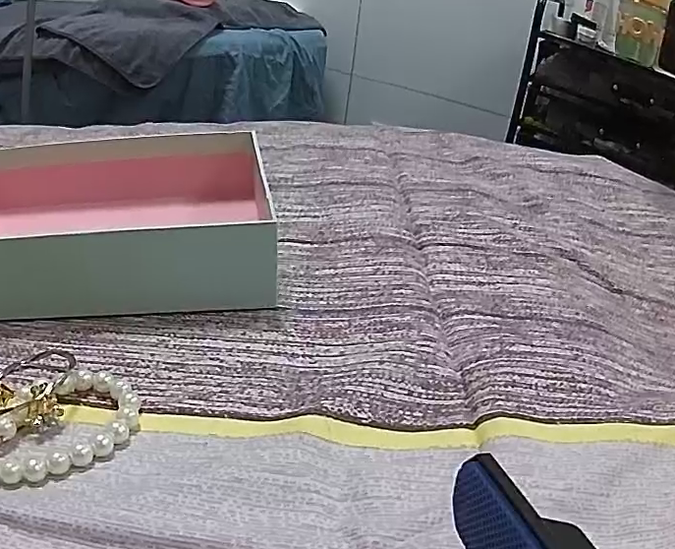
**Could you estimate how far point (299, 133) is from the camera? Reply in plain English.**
The depth of point (299, 133) is 55.5 cm.

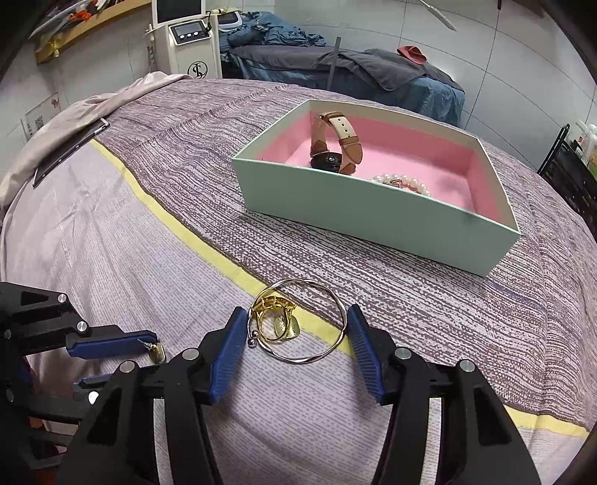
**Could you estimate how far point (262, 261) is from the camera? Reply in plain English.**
The depth of point (262, 261) is 14.8 cm.

